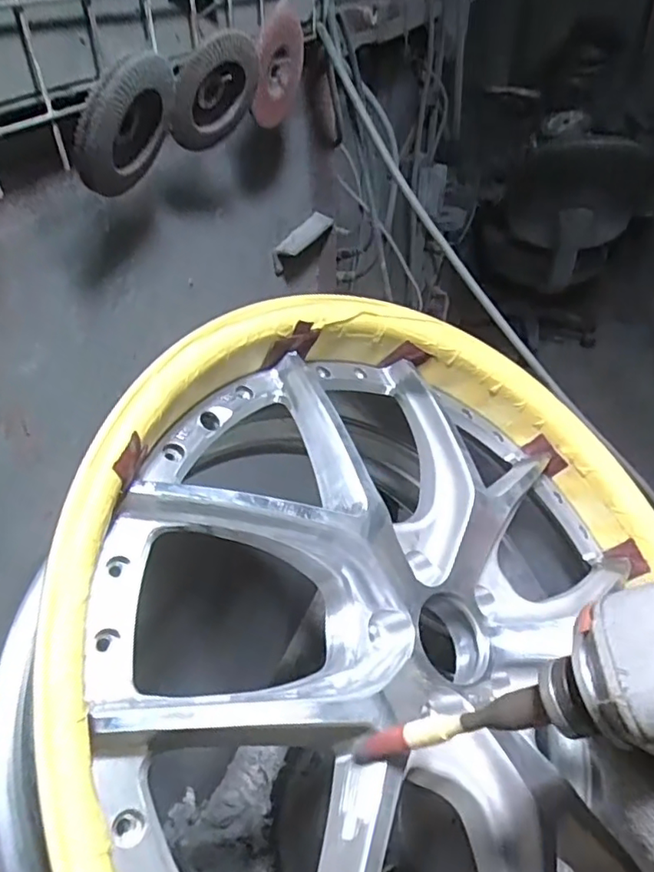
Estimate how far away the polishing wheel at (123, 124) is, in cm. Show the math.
Edge pixels: (156, 53), (92, 191)
Physical size ≈ 10.6 cm
Size in pixels = √((156 - 92)² + (191 - 53)²) = 152 px
Focal length ≈ 580 px
Depth = focal length × physical size / size in pixels = 580 × 10.6 / 152 = 40.4 cm
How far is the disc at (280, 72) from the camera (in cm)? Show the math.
Edge pixels: (283, 0), (272, 128)
Physical size ≈ 12.4 cm
Size in pixels = √((283 - 272)² + (128 - 0)²) = 128 px
Depth = focal length × physical size / size in pixels = 580 × 12.4 / 128 = 56.2 cm
